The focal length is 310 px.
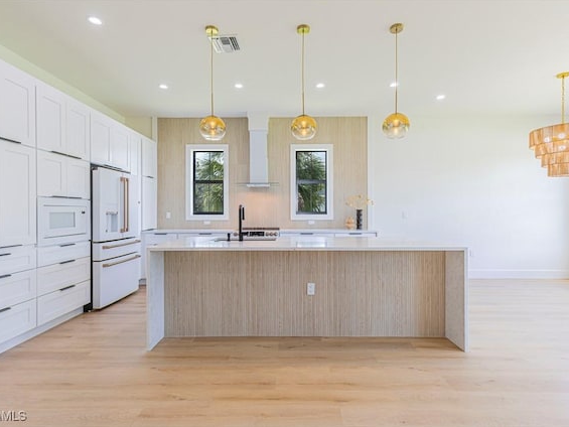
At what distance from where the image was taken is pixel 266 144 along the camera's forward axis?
5.41 metres

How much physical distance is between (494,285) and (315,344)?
380cm

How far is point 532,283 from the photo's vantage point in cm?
510

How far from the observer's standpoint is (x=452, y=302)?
2819mm

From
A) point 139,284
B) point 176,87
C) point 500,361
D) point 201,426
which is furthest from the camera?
point 139,284

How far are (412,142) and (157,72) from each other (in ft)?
14.2

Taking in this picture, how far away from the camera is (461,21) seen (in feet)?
9.01

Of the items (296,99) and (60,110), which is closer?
(60,110)

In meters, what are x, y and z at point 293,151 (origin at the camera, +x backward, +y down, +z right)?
(-5.57, -1.12, 0.16)

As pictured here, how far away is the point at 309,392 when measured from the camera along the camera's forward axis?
6.62 ft

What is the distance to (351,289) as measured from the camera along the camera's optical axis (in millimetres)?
2947

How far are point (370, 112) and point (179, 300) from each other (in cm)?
429

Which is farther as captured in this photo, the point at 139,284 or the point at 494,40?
the point at 139,284

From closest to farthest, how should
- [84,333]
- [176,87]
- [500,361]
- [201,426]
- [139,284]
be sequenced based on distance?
[201,426] → [500,361] → [84,333] → [176,87] → [139,284]

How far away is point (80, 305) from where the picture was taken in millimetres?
3463

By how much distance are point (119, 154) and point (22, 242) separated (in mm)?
1950

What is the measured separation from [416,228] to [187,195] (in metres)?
4.20

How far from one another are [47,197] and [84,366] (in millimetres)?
1665

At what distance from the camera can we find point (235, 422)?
1.74 metres

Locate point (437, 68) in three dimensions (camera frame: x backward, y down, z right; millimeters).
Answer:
(-3671, -1705, 1803)

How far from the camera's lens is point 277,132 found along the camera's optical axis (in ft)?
18.2

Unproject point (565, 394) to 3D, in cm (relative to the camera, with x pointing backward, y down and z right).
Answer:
(-196, 113, 175)
